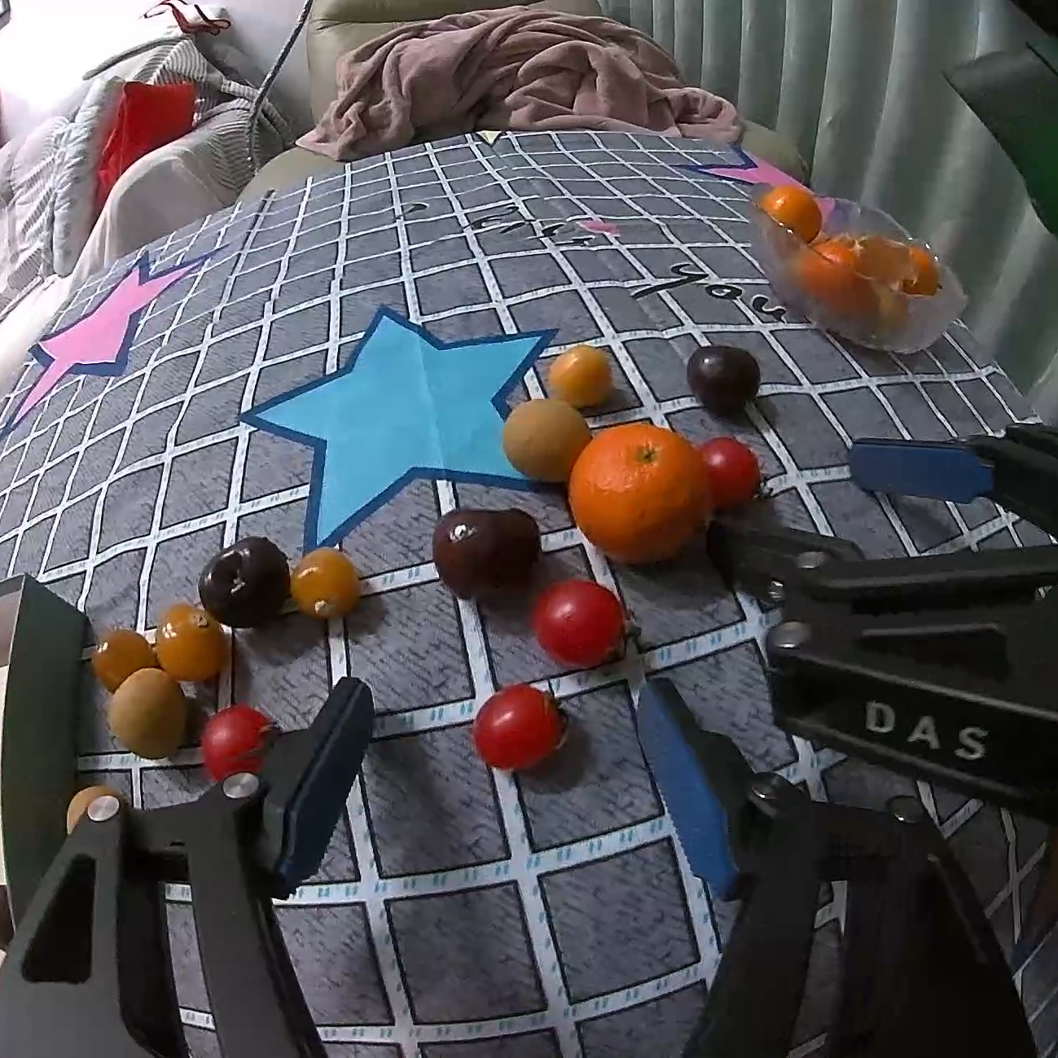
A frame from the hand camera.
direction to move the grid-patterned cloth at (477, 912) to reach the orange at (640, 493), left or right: right
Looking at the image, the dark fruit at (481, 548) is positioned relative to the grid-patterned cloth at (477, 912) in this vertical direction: up.
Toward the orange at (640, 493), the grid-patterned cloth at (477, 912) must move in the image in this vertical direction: up.
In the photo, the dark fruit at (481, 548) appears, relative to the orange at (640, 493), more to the left.
